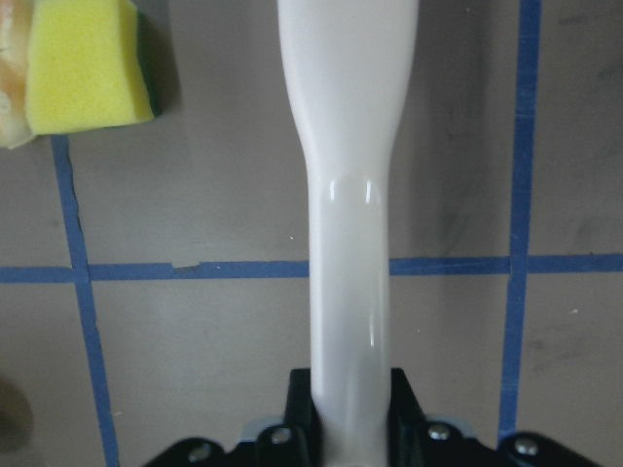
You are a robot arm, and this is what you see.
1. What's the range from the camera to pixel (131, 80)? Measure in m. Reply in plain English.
The range from the camera to pixel (131, 80) is 0.216 meters.
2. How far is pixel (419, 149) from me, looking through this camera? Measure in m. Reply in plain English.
The z-distance from the camera to pixel (419, 149) is 0.232 meters.
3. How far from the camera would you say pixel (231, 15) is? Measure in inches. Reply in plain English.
In camera coordinates, pixel (231, 15) has a depth of 8.8 inches.
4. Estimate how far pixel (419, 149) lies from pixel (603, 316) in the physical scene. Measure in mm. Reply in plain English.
Between pixel (603, 316) and pixel (419, 149), the distance is 138 millimeters.
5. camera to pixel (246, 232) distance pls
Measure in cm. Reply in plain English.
Seen from the camera, pixel (246, 232) lies at a depth of 24.9 centimeters.
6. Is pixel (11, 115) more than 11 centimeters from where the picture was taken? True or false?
True.
